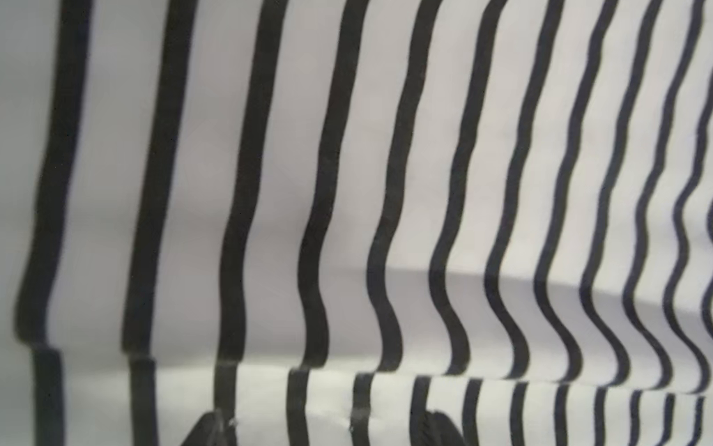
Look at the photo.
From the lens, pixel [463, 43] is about 12 centimeters away.
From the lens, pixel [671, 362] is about 18 centimeters away.
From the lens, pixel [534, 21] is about 12 centimeters away.
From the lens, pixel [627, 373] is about 17 centimeters away.
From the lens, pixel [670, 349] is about 18 centimeters away.
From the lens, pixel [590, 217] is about 15 centimeters away.
